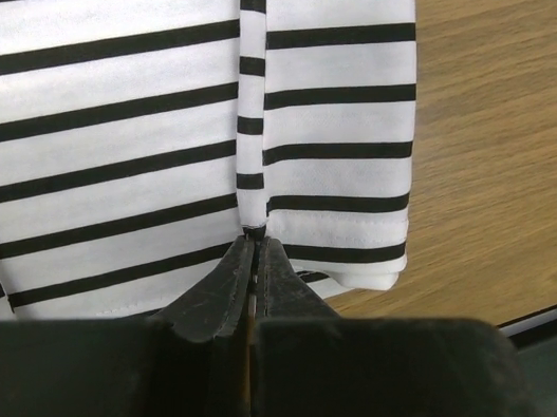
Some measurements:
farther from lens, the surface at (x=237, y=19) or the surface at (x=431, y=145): the surface at (x=431, y=145)
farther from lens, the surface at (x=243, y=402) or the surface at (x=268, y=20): the surface at (x=268, y=20)
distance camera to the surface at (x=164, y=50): 5.0 in
